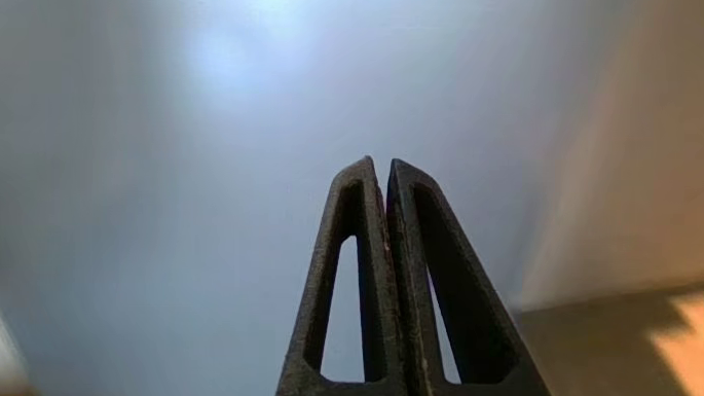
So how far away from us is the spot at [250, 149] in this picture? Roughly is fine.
60 cm

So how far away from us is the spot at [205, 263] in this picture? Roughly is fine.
69 cm

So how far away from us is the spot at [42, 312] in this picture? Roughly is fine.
68 cm

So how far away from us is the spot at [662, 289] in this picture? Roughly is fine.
122 cm

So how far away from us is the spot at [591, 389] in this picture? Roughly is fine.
107 cm

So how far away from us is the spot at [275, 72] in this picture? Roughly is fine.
56 cm

